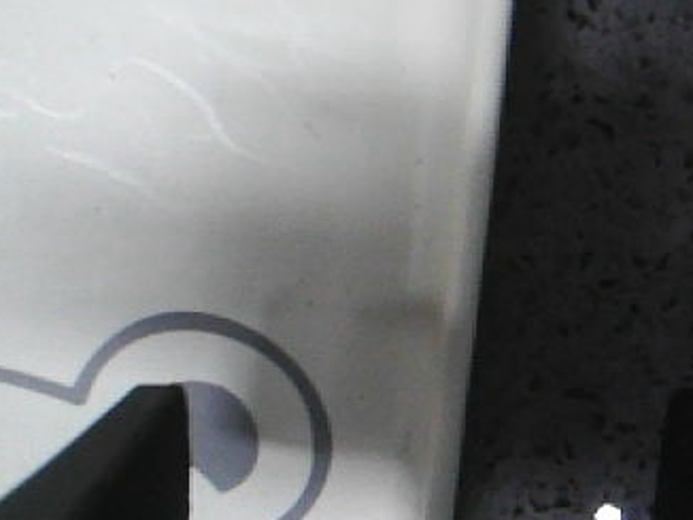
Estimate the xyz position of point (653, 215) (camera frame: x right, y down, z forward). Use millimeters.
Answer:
(37, -5, 125)

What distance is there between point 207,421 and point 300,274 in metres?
0.025

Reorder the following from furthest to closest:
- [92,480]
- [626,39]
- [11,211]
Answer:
[11,211] → [626,39] → [92,480]

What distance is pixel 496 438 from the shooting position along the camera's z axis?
104 mm

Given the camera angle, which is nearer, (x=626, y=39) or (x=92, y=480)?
(x=92, y=480)

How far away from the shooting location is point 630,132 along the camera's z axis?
122 millimetres

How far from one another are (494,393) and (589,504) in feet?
0.046

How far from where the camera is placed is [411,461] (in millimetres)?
106

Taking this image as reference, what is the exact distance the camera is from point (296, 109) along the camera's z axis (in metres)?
0.128

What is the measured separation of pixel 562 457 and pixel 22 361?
7.7 cm

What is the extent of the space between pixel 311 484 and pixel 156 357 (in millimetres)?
27

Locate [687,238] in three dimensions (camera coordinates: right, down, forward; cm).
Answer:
(4.1, -0.3, 12.5)

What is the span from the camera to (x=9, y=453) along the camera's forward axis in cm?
15.1

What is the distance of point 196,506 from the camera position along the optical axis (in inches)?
5.81

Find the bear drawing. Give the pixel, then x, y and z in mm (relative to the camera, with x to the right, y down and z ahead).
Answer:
(281, 427), at (-9, 22, 142)

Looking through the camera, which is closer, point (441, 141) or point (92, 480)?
point (92, 480)

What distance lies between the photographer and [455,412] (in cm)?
10.6

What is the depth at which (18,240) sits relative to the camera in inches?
5.52
